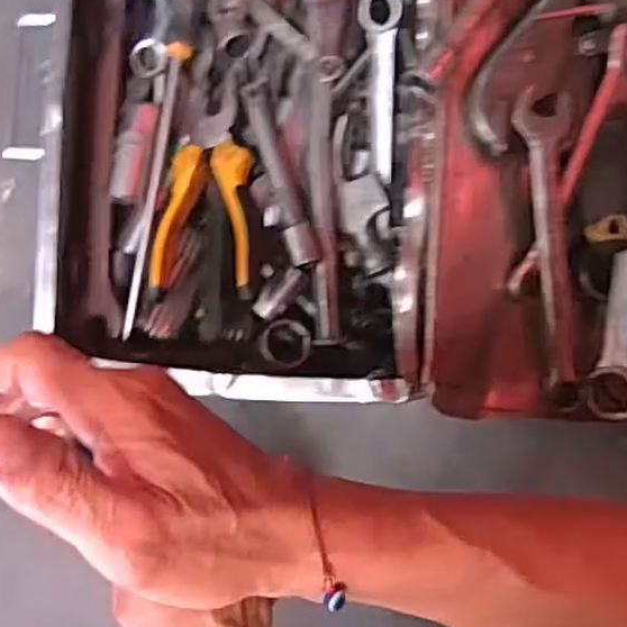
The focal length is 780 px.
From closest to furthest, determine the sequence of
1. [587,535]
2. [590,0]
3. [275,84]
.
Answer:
1. [587,535]
2. [590,0]
3. [275,84]

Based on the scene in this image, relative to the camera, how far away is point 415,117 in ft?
1.528

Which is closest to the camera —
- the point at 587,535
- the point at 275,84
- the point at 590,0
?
the point at 587,535

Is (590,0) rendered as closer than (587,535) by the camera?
No

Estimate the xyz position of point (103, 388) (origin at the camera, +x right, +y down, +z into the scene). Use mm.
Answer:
(-71, 25, 258)

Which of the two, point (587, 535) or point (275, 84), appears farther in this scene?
point (275, 84)

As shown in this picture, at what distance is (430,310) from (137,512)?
0.263m

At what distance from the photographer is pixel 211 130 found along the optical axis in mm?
510

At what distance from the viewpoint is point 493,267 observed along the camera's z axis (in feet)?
1.554

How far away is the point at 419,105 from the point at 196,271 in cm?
18.2

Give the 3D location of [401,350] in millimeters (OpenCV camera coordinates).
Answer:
(50, 21, 463)

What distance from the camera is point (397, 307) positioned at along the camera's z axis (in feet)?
1.526

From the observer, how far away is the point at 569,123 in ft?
1.487

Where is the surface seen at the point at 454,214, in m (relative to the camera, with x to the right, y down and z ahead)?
(0.081, -0.059, 0.463)

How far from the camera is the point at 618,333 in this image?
48.2 centimetres

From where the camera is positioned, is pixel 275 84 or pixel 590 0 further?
pixel 275 84

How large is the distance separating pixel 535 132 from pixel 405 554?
10.97 inches

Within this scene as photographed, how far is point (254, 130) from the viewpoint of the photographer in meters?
0.505

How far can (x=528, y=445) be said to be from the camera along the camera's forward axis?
55.5 cm

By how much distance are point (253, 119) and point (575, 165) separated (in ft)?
0.653

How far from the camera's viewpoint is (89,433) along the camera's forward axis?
0.831 ft

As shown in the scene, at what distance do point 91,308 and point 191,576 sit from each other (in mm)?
316

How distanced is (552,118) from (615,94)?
4.2cm
